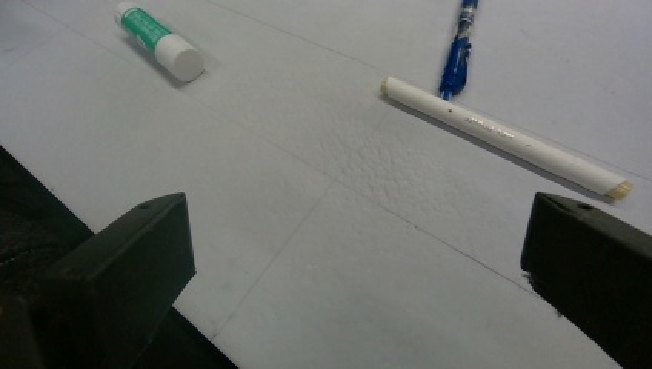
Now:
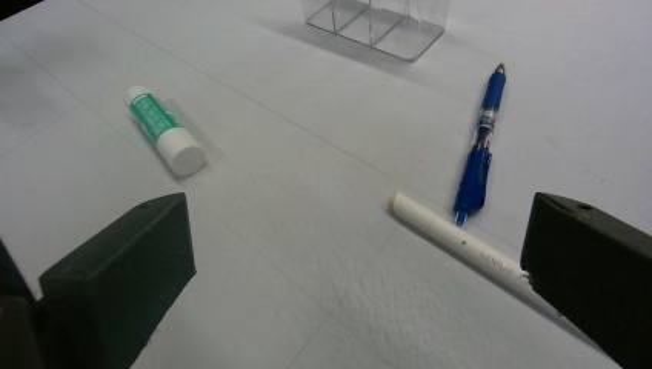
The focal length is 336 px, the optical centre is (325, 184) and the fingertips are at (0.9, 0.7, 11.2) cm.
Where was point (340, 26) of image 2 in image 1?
out of view
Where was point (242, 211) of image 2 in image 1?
[244, 107]
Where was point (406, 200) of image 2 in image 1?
[397, 82]
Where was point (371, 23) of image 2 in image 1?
out of view
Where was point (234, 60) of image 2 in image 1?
out of view
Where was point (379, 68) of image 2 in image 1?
out of view
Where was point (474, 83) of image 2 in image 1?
out of view
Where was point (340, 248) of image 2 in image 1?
[339, 129]
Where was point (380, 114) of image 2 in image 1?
[367, 19]
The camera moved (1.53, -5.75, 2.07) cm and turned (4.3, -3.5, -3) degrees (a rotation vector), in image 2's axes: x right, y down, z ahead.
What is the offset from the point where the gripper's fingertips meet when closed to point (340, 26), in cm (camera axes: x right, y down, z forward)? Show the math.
Match in image 1: out of view, so can't triangulate
Depth ≈ 30.5 cm
Right of the camera = (x - centre x) * depth / focal length = (340 - 325) * 30.5 / 336 = 1.4 cm
Down from the camera = (y - centre y) * depth / focal length = (26 - 184) * 30.5 / 336 = -14.3 cm
From the fingertips = (right, down, depth) - fingertips = (1.4, -14.3, 30.5) - (0.9, 0.7, 11.2) = (0.5, -15.0, 19.3) cm
Between the fingers? no
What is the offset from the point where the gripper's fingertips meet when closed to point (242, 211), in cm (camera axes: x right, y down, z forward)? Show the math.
Match in image 1: (244, 107)
Lens distortion: small
Without the rotation = (244, 107) rotated by (-4.3, 3.5, 3) degrees = (270, 130)
Shift in y = 130 - 211 = -81 px
Pixels from centre = 130 - 184 = -54 px
Depth = (focal length * move down - pixels from centre * move ahead) / shift = (336 * (-5.75) - (-54) * 2.07) / (-81) = (-1932 - (-111.78)) / (-81) = -1820.22 / (-81) = 22.5 cm
Right of the camera = (x - centre x) * depth / focal length = (242 - 325) * 22.5 / 336 = -5.6 cm
Down from the camera = (y - centre y) * depth / focal length = (211 - 184) * 22.5 / 336 = 1.8 cm
From the fingertips = (right, down, depth) - fingertips = (-5.6, 1.8, 22.5) - (0.9, 0.7, 11.2) = (-6.5, 1.1, 11.3) cm
Between the fingers? no
